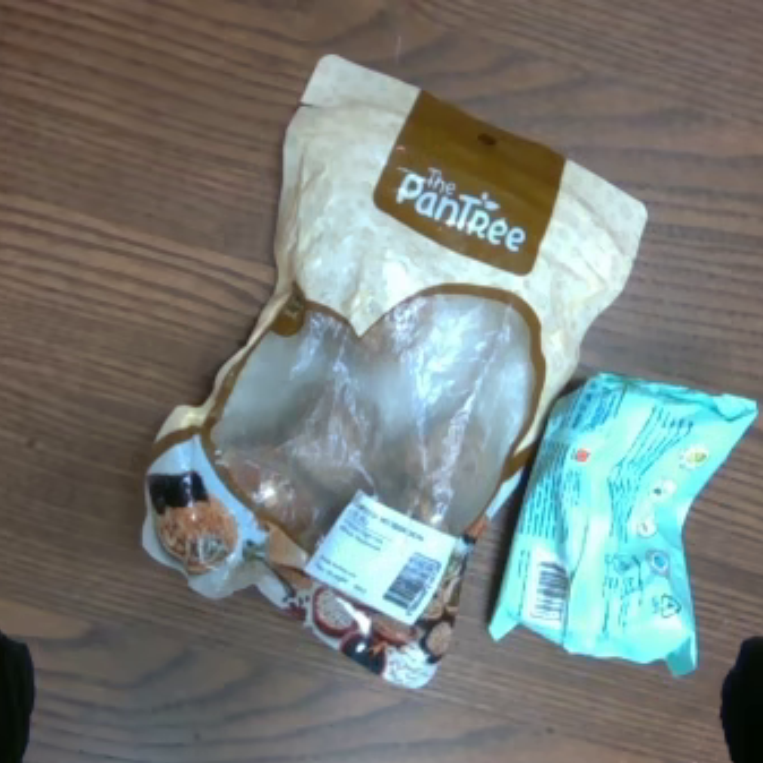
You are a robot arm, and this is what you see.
Q: How far are the pincers' tips from the beige Pantree snack bag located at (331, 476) (millimetres)?
A: 182 mm
Q: How much more forward travel do the fingers need to be level with the teal packet located at (644, 438) (millimetres)?
A: 182 mm
Q: Operator question: is the teal packet located at (644, 438) on the right of the gripper?
A: yes
